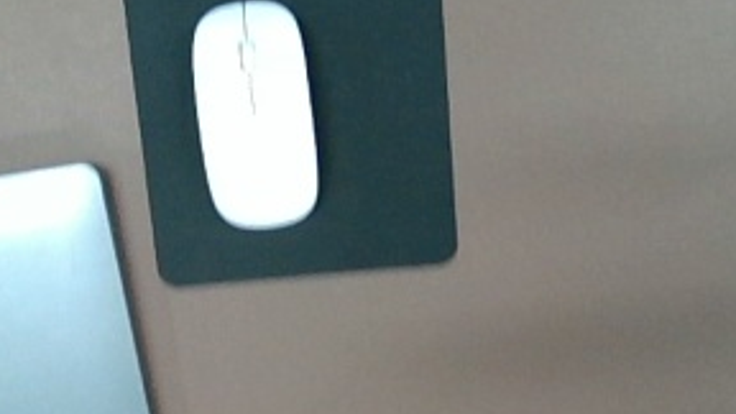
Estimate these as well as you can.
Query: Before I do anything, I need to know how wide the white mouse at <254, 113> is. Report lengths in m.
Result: Approximately 0.057 meters.
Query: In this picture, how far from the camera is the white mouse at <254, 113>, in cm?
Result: Approximately 50.6 centimeters.
